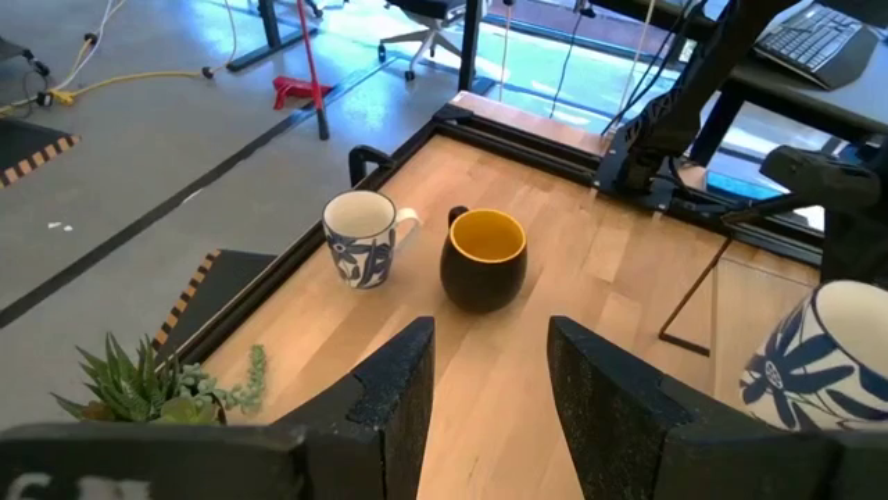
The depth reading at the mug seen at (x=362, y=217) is 54.2 cm.
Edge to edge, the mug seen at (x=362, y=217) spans 9.6 cm.
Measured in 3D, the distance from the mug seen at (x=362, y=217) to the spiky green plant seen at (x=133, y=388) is 28.1 cm.
